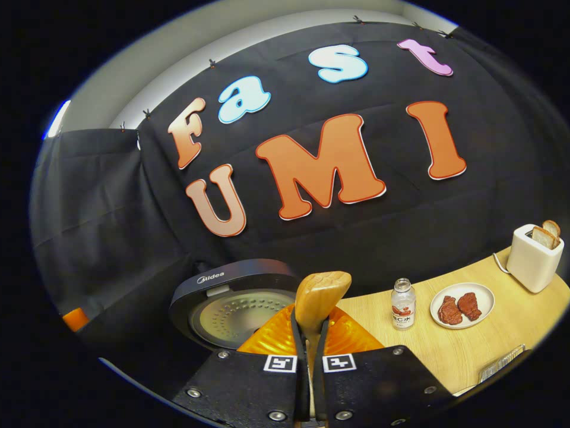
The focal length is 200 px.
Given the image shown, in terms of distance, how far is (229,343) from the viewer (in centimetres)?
24.8

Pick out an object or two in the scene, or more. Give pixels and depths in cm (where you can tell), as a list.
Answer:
- small bottle [402, 303]: 33.7 cm
- wooden table [496, 333]
- lid [234, 318]: 23.8 cm
- wooden spoon [321, 296]: 9.8 cm

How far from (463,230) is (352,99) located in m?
0.65

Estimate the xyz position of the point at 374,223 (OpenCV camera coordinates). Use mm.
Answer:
(289, 36, 566)

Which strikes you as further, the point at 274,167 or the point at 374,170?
the point at 274,167

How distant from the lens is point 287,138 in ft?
1.91

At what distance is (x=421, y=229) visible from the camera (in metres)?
0.51

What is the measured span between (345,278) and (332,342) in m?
0.04

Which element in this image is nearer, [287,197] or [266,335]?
[266,335]

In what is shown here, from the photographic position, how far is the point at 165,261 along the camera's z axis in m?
0.78

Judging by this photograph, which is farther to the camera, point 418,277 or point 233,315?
point 418,277

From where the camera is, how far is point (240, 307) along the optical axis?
0.23 m

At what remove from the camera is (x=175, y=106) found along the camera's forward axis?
0.72m

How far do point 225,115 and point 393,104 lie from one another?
62.3 centimetres

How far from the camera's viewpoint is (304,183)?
1.977ft

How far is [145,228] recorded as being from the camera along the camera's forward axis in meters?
0.76

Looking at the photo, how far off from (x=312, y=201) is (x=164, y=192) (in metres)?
0.79

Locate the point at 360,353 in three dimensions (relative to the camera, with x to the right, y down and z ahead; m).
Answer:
(0.032, 0.072, 0.058)
